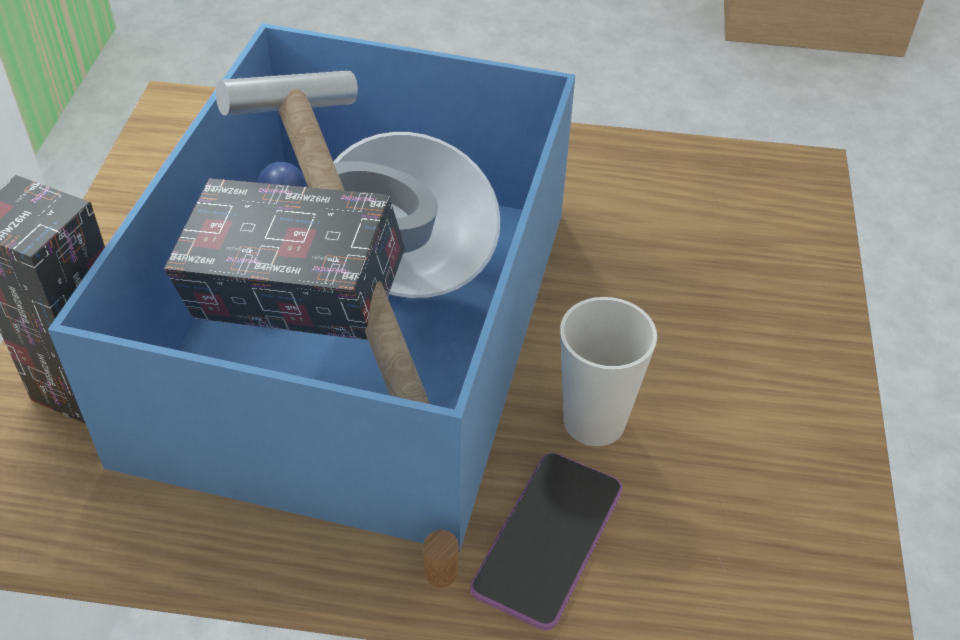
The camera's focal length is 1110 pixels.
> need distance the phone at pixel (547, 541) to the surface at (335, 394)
22.1 cm
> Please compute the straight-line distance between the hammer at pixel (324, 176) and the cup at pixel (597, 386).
26.4 cm
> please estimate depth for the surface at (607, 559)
85.6 cm
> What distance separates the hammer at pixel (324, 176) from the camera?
84.4 cm
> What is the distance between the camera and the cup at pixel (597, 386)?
85.7 cm
